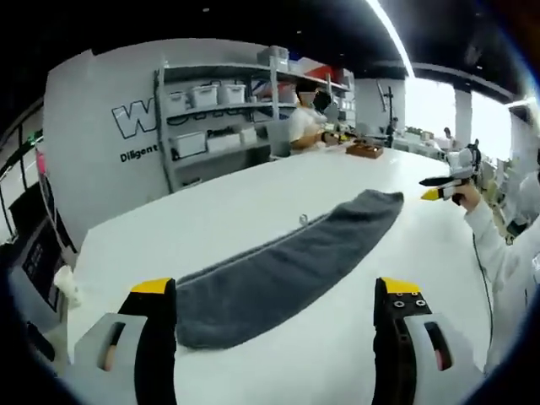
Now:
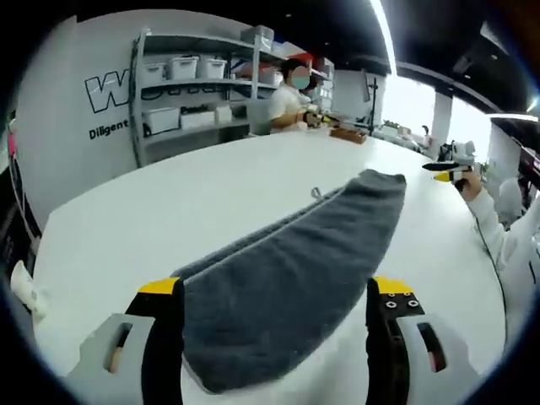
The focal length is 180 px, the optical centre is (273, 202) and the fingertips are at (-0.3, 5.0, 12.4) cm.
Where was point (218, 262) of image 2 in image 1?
[210, 272]
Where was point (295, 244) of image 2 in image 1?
[269, 263]
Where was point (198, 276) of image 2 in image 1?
[193, 282]
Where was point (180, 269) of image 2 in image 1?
[185, 276]
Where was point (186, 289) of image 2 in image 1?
[180, 291]
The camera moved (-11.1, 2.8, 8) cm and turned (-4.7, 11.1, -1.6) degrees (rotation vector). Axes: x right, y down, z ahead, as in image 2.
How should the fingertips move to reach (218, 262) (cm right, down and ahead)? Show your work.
Same point in image 1: (210, 272)
Lens distortion: too large to triangulate
Depth by eye ~ 21.8 cm
Right of the camera ~ -7.2 cm
Down from the camera ~ 7.9 cm
Offset = (right, down, depth) - fingertips = (-7.2, 7.9, 21.8) - (-0.3, 5.0, 12.4) = (-6.9, 2.9, 9.4) cm
Would the fingertips close on that exact spot? no
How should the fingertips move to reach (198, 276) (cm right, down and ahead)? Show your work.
Same point in image 1: (193, 282)
Lens distortion: too large to triangulate
Depth by eye ~ 19.5 cm
Right of the camera ~ -9.2 cm
Down from the camera ~ 9.1 cm
Offset = (right, down, depth) - fingertips = (-9.2, 9.1, 19.5) - (-0.3, 5.0, 12.4) = (-8.9, 4.1, 7.1) cm
Would the fingertips close on that exact spot? no
